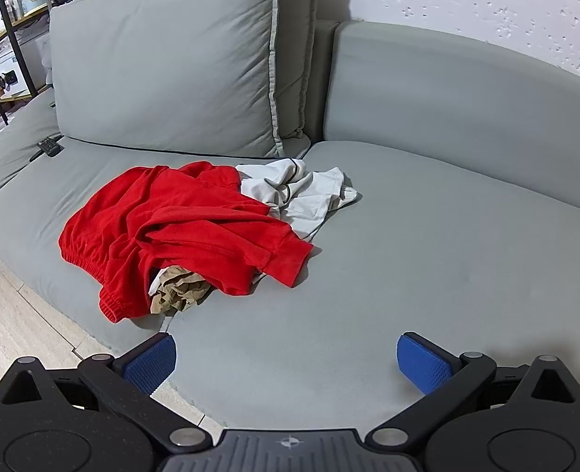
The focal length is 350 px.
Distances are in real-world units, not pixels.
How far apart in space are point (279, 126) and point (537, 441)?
69.3 cm

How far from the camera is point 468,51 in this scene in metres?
0.57

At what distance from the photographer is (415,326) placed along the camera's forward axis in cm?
41.6

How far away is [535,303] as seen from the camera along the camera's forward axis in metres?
0.41

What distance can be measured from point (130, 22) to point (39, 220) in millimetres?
501

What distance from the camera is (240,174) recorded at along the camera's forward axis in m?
0.56

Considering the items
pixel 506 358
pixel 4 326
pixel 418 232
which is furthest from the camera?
pixel 4 326

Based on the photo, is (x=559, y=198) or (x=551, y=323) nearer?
(x=551, y=323)

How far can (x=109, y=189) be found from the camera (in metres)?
0.61

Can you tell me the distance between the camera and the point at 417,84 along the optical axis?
65.3 centimetres

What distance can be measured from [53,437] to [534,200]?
0.75 meters

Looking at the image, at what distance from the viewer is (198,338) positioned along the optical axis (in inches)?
16.99

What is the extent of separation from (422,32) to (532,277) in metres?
0.54

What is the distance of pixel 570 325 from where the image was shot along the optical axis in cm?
38.0

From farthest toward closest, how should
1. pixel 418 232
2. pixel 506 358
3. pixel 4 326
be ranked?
pixel 4 326 > pixel 418 232 > pixel 506 358

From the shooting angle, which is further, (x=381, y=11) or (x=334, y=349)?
(x=381, y=11)

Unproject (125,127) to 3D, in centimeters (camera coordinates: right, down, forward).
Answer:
(-40.5, -27.1, 76.2)

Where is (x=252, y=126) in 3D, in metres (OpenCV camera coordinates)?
(-0.073, -0.216, 0.662)

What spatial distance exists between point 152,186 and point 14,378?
530mm

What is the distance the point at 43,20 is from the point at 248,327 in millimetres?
1554

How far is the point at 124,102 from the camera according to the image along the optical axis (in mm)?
729

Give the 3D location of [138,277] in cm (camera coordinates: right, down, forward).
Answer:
(-21.8, 5.8, 46.4)

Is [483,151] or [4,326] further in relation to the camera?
[4,326]
